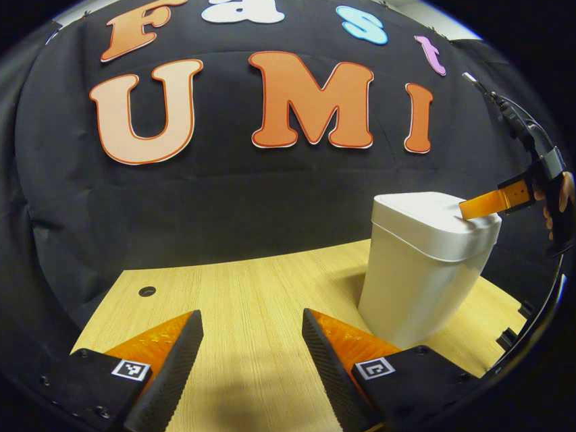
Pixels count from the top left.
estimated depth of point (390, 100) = 54.0 centimetres.
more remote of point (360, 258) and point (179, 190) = Point (360, 258).
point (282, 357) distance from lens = 34.3 centimetres.
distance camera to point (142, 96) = 34.9 centimetres.
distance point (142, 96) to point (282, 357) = 72.6 centimetres.
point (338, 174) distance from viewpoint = 61.9 centimetres.
